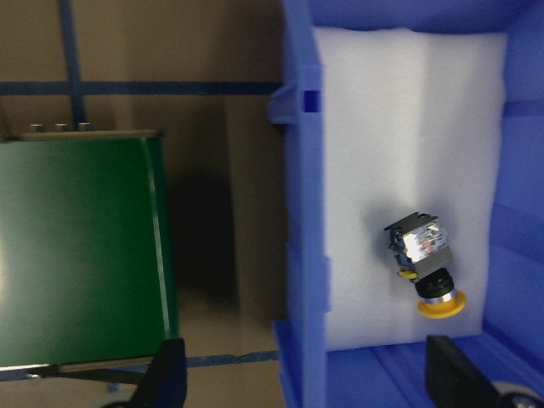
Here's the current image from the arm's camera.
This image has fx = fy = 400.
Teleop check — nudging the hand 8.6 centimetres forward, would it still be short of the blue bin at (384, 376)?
Yes
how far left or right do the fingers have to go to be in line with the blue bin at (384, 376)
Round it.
My estimate is 0.08 metres right.
